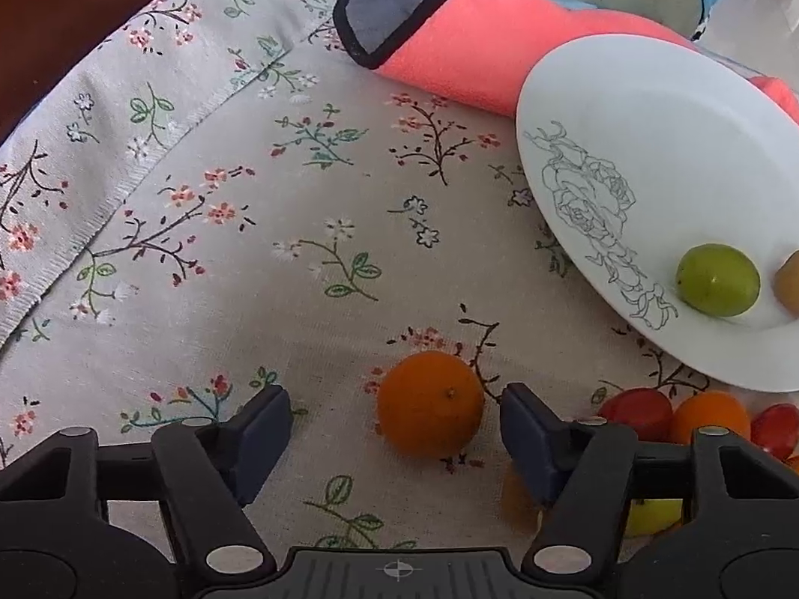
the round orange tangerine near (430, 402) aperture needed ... 3.0 centimetres.
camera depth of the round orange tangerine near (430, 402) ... 14.9 centimetres.
